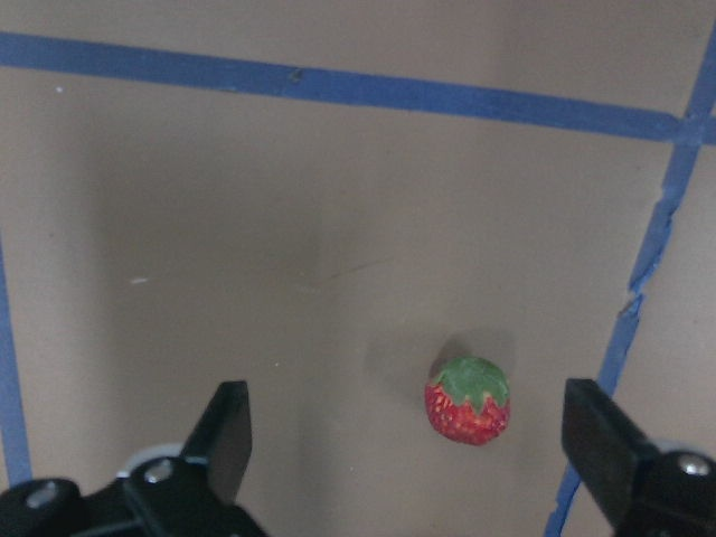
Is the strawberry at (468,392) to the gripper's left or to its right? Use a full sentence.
To reach the strawberry at (468,392), the hand has to go right.

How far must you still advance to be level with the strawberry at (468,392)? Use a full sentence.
The strawberry at (468,392) lies ahead of the gripper tips, along the gripper axis, by 2.6 cm.

